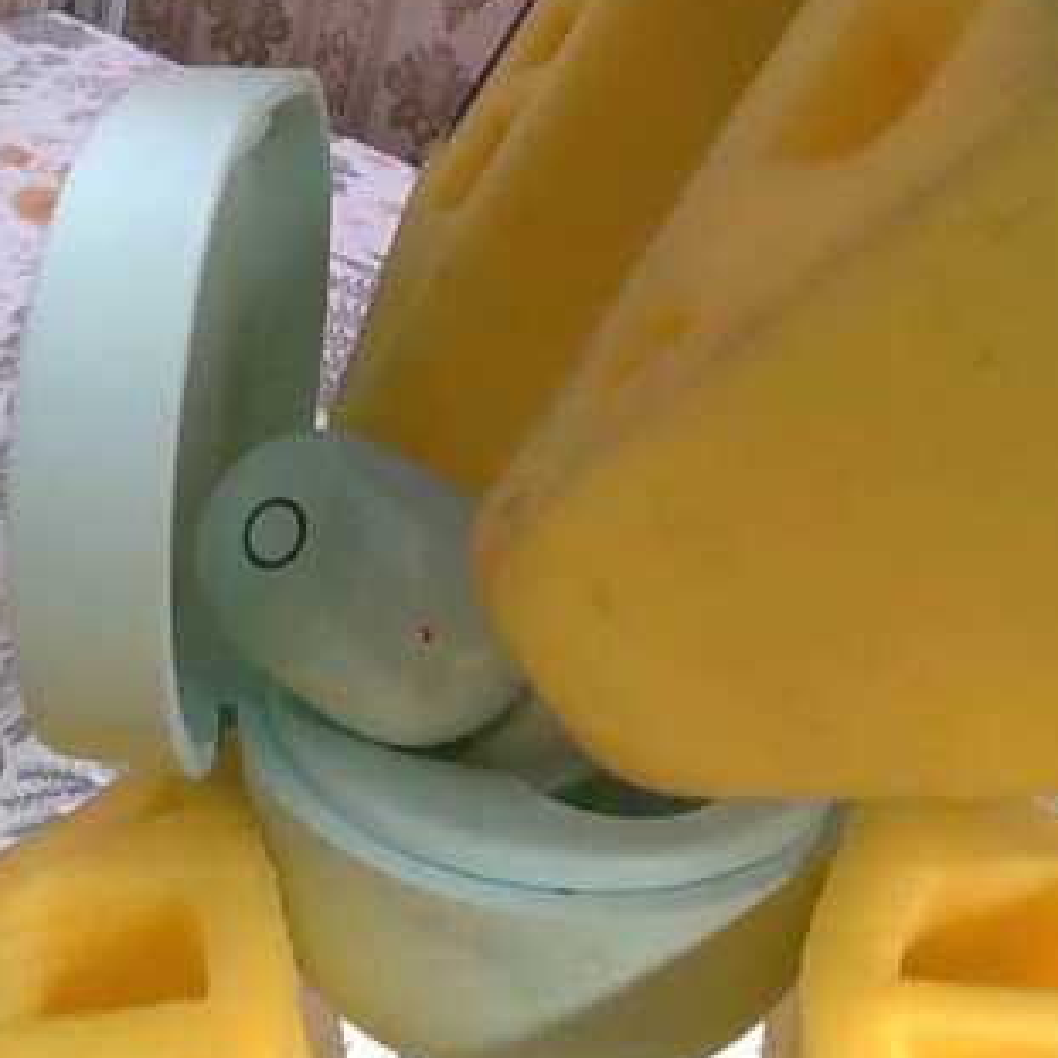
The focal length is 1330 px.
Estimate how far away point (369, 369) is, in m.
0.09
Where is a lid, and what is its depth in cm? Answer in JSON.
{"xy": [182, 284], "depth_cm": 6.2}
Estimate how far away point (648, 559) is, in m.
0.05
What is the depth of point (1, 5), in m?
0.86
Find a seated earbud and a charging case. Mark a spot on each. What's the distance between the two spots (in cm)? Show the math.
Seated earbud: pixel (331, 569), depth ≈ 7.7 cm
Charging case: pixel (559, 930), depth ≈ 6.6 cm
Offset across the image ≈ 2.1 cm
Depth offset = 7.7 − 6.6 = 1.1 cm
Distance = √(offset across the image² + depth offset²) = √(2.1² + 1.1²) = 2.4 cm
